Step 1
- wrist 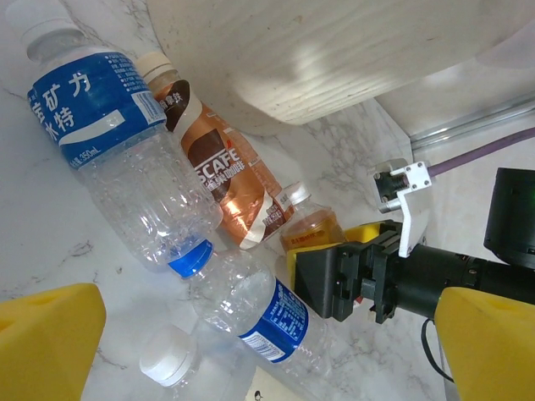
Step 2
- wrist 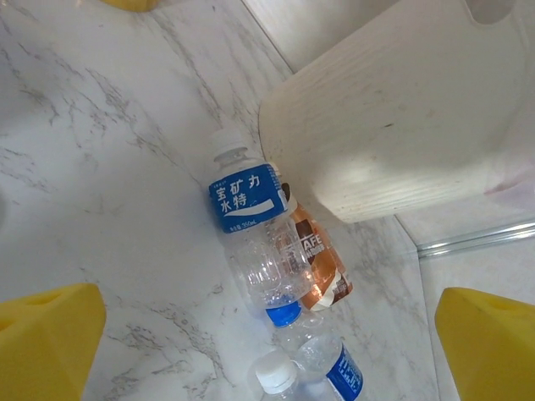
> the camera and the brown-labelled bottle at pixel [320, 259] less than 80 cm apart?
Yes.
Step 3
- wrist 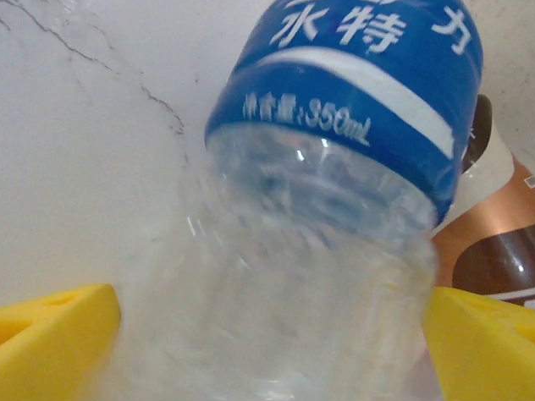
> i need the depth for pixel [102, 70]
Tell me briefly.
Close to 9.7 cm.
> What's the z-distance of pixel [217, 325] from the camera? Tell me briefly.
I'd estimate 10.3 cm.
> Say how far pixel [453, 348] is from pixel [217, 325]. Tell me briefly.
Roughly 6.6 cm.
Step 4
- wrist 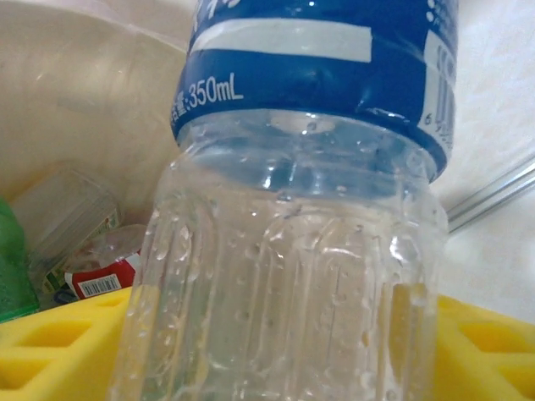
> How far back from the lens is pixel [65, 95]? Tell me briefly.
Estimated at 22.1 cm.
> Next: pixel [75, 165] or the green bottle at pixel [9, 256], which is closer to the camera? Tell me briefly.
The closer one is the green bottle at pixel [9, 256].
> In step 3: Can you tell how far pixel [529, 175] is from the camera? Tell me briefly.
I'd estimate 10.8 cm.
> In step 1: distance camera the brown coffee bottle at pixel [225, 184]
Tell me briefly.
Estimated at 23.6 cm.
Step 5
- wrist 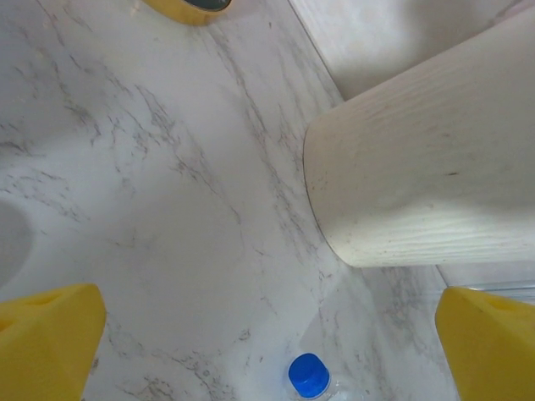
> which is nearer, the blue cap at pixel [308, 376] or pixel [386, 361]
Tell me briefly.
The blue cap at pixel [308, 376] is closest.
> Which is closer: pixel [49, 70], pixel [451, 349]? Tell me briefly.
Going with pixel [451, 349].
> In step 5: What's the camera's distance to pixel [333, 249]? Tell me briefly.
Its depth is about 40.0 cm.
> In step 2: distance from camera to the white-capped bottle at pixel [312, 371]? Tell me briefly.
I'd estimate 29.2 cm.
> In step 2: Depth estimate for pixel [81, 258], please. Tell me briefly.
Looks like 20.4 cm.
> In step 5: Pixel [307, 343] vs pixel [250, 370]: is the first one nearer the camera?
No.
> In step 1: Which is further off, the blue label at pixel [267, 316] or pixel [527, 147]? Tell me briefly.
Pixel [527, 147] is farther.
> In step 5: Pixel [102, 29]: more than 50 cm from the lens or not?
No.
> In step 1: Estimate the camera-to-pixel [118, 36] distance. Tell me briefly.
25.9 cm from the camera.
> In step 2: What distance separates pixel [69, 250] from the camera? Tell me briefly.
Somewhere near 20.0 cm.
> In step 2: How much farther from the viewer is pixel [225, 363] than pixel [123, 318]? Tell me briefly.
The gap is 5.4 cm.
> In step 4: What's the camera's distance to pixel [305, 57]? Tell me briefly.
Estimated at 6.8 cm.
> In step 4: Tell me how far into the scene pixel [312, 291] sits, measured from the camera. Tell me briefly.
It's about 6.3 cm away.
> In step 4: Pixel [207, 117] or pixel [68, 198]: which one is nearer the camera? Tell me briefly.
Pixel [207, 117] is nearer the lens.
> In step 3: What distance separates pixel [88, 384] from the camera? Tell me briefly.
I'd say 8.0 cm.
